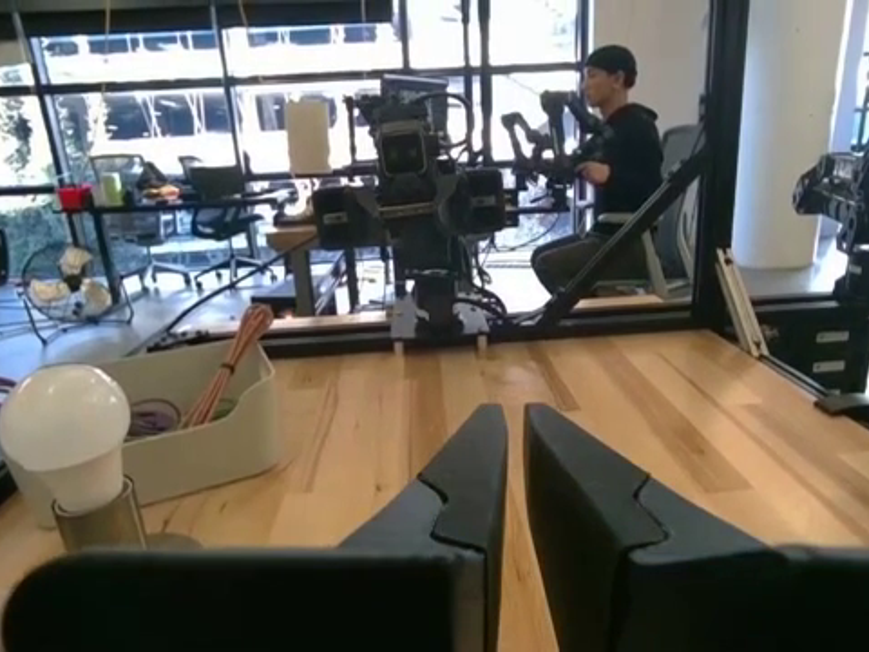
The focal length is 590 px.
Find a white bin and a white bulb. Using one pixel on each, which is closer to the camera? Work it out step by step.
White bin: at (181, 460), depth ≈ 42.6 cm
White bulb: at (66, 413), depth ≈ 29.1 cm
Comparison: 29.1 < 42.6
Closer: white bulb
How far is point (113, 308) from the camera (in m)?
3.628
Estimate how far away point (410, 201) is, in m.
0.582
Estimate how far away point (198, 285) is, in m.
3.707
